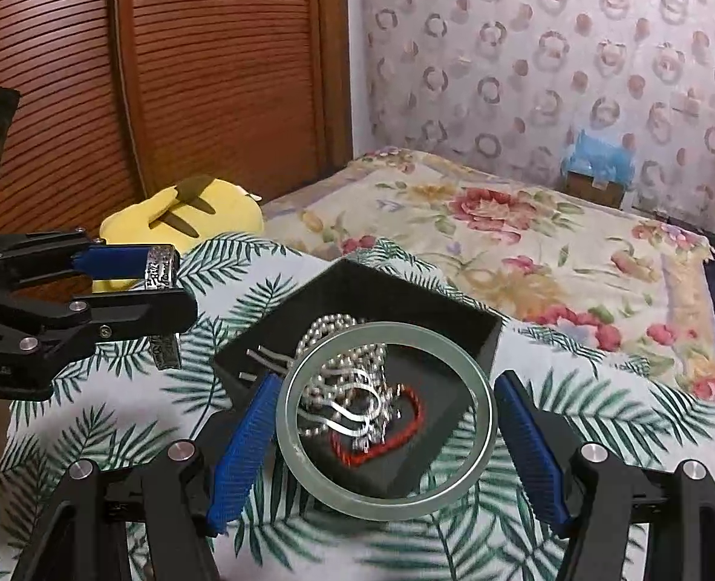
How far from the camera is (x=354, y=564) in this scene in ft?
0.515

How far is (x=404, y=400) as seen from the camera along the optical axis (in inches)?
9.32

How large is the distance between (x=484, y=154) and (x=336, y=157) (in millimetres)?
929

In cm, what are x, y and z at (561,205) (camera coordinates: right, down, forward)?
(66.9, -28.1, 107.5)

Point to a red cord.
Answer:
(389, 444)

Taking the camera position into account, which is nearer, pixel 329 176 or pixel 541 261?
pixel 541 261

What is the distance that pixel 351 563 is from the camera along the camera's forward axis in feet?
0.518

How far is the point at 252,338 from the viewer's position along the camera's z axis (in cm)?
23.0

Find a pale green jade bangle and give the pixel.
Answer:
(389,505)

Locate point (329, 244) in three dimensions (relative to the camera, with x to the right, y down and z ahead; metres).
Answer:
(-0.071, -0.114, 0.927)

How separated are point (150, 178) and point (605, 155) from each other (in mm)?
1915

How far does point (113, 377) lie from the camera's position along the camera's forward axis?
0.888 feet

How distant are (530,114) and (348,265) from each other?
1.871 metres

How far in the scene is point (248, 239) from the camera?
16.73 inches

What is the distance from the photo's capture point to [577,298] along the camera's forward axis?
2.351 feet

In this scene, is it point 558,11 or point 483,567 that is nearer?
point 483,567

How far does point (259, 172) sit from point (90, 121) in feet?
1.915

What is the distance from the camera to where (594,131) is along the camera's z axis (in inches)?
58.74

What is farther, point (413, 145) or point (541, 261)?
point (413, 145)
